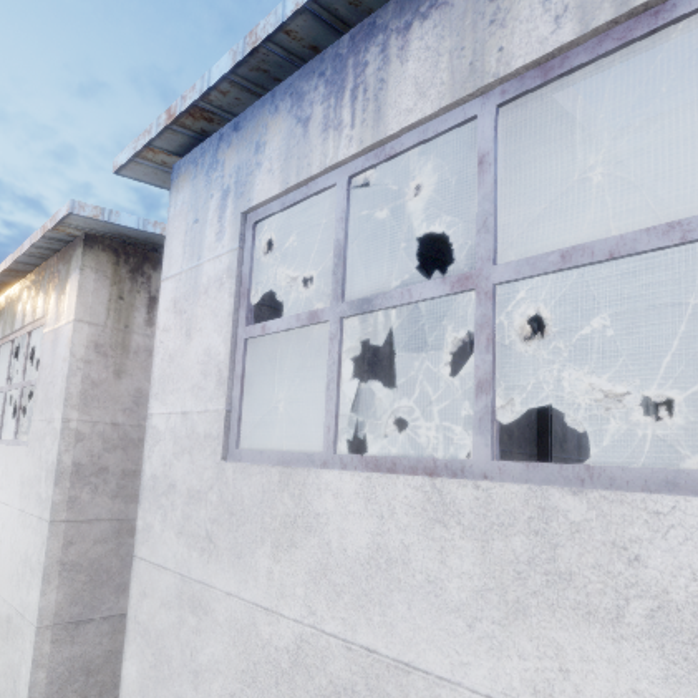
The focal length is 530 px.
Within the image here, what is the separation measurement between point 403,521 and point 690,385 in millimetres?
16638

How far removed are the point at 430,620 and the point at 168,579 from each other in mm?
2708

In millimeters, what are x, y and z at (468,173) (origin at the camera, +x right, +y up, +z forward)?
(1324, 1956, 6245)

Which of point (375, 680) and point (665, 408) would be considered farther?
point (665, 408)

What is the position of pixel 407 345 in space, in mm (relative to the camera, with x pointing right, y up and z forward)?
(846, 22, 8034)

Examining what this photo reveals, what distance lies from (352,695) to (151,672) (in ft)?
7.90

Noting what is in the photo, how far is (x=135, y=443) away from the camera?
7.61 metres

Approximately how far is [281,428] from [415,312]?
10.4ft

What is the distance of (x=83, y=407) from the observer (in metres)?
7.15

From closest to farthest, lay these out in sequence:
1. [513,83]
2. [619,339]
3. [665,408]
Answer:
[513,83], [619,339], [665,408]

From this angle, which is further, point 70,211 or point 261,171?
point 70,211

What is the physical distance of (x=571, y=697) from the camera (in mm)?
2108

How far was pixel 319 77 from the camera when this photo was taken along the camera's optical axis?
13.5ft

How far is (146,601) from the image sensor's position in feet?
14.9

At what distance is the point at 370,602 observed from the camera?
2868 millimetres

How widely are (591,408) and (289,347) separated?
9.41 meters

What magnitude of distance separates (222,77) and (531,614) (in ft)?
14.1

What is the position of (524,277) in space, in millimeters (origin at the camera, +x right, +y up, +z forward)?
(856, 340, 2705)

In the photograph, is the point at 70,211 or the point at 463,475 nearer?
the point at 463,475

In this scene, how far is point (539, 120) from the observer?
5.24m

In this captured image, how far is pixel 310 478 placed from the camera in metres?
3.38

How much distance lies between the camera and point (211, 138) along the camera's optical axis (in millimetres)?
5184

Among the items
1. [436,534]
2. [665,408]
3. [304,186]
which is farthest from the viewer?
[665,408]
